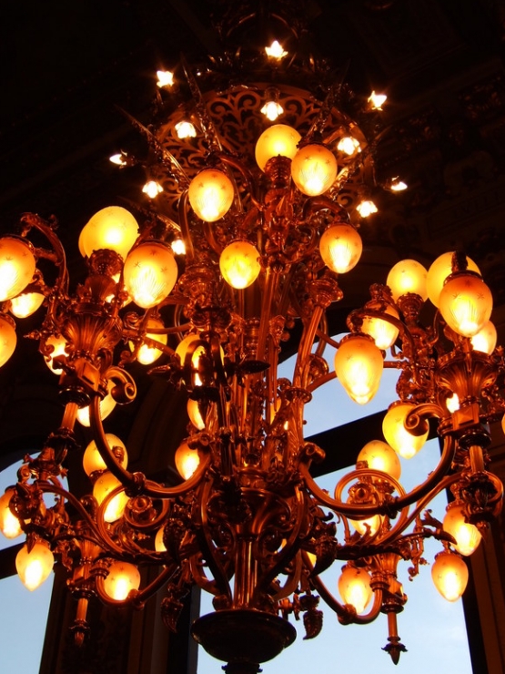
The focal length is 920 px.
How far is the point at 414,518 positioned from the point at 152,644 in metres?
2.35

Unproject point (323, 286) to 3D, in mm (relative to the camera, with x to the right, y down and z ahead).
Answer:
(274, -195, 3542)

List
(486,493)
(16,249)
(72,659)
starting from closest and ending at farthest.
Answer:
(486,493) < (16,249) < (72,659)

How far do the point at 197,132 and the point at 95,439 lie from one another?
1.62 metres

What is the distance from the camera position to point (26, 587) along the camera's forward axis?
10.6 ft

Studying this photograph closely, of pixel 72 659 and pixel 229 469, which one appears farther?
pixel 72 659

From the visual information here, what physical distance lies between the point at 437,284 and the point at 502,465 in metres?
1.49

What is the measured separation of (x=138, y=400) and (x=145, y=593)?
2990mm

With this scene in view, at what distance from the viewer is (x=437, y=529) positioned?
9.67ft

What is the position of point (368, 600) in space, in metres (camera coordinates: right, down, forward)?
(0.42, 0.94, 3.33)

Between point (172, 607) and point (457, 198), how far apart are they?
3.53 meters

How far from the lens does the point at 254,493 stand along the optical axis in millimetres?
2898

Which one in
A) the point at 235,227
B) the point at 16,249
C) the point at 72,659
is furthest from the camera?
the point at 72,659

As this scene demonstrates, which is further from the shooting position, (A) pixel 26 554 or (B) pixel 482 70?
(B) pixel 482 70

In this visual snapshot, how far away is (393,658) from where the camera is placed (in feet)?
9.88

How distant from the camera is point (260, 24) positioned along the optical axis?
4005 mm

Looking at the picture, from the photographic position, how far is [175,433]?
567cm

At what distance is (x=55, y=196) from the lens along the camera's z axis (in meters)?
6.71

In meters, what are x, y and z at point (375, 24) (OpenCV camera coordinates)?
(0.76, -1.93, 5.62)

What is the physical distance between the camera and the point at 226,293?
3.62 meters

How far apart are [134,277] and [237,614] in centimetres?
109

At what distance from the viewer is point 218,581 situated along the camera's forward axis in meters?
2.81

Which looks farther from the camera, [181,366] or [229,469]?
[181,366]
